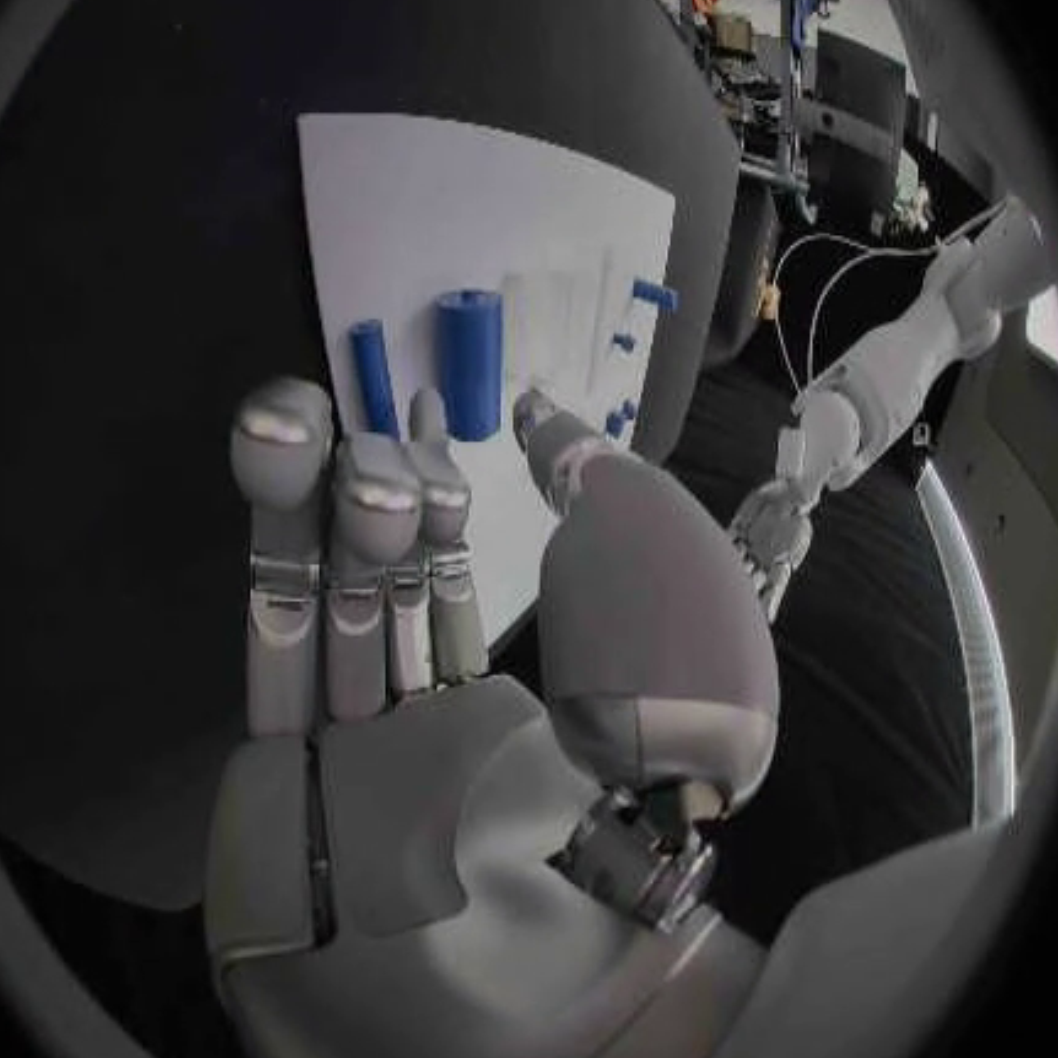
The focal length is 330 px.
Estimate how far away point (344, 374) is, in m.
0.138
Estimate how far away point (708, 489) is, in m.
1.244
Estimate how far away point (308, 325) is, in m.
0.121
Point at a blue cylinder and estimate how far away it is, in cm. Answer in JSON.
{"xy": [470, 325], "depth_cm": 14.2}
